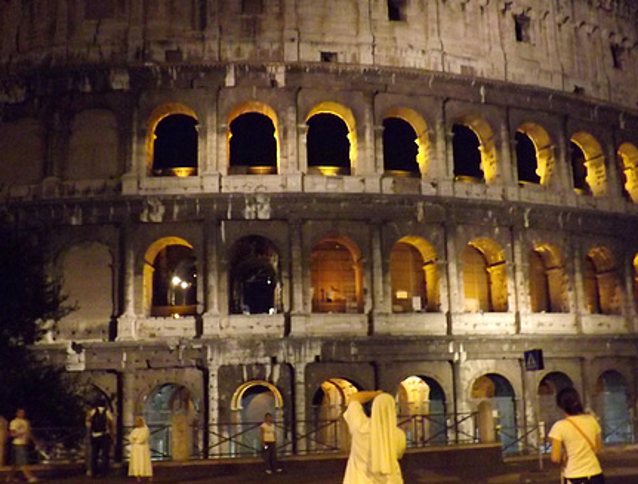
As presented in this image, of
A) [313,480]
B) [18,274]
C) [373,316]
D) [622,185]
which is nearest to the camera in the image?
[313,480]

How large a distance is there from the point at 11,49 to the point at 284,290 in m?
11.3

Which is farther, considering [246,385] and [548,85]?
[548,85]

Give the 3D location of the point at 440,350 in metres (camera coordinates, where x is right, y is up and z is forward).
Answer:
(3.46, -3.08, 22.34)

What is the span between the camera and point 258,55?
23280 mm

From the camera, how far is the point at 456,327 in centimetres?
2260

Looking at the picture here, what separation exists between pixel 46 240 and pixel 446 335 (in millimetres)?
11541

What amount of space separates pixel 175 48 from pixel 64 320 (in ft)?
27.7

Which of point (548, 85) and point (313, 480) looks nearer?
point (313, 480)

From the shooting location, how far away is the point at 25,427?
14521 millimetres

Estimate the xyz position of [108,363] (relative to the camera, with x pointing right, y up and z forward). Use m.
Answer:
(-5.71, -3.31, 21.67)

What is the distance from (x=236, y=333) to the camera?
21.6 m

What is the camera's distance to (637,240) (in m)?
26.4

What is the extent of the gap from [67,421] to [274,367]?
5602 millimetres

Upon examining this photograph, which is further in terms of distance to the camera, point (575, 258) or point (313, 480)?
point (575, 258)

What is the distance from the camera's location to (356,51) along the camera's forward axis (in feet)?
77.7

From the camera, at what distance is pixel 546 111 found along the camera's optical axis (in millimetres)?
25736

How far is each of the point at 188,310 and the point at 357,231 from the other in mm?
5358

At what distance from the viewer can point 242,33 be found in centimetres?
2347

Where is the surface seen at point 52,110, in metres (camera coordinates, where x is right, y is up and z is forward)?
(-7.81, 3.86, 23.57)

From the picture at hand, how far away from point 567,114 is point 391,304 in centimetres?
917

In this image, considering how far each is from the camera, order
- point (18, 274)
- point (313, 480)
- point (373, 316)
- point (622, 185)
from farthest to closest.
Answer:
point (622, 185) → point (373, 316) → point (18, 274) → point (313, 480)

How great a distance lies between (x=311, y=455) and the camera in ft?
54.1
